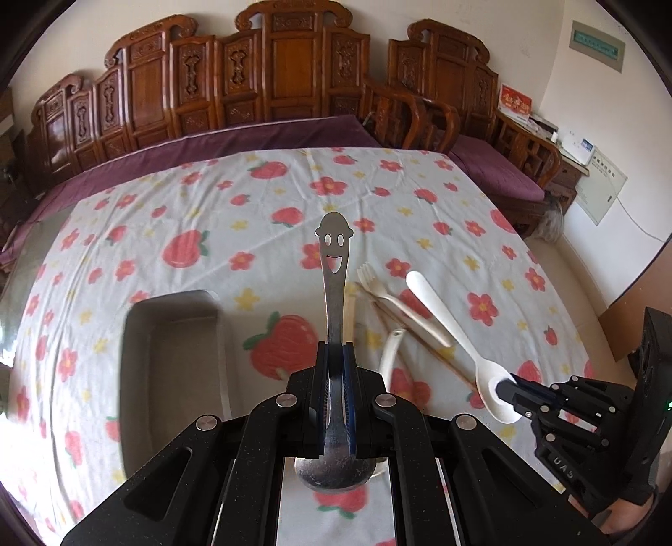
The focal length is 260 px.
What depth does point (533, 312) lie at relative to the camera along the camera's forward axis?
12.88 inches

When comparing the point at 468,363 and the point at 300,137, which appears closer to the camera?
the point at 468,363

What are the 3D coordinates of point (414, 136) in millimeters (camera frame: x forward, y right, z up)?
(650, 234, 442)

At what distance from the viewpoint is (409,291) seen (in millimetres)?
330

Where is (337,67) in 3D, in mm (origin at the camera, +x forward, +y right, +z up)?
(856, 11, 980)

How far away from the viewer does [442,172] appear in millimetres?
552

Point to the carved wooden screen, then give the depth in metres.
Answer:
(294, 80), 0.865 metres

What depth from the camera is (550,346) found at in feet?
0.954

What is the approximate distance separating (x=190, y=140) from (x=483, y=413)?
125.8 centimetres

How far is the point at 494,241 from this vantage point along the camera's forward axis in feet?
1.363

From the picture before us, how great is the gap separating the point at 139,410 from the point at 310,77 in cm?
126.2

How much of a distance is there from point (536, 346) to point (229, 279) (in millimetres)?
448

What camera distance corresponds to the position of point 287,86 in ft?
2.891

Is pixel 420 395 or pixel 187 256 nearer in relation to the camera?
pixel 420 395

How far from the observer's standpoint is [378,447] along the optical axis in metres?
0.066

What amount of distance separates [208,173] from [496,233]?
0.609 m

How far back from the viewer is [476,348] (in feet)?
0.937

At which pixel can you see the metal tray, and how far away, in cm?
[168,361], 24.2 cm

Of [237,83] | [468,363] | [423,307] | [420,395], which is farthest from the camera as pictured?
[237,83]
